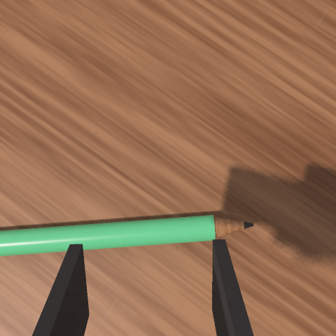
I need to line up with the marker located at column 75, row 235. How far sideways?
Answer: Left 34 mm
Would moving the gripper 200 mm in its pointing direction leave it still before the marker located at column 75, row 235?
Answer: No
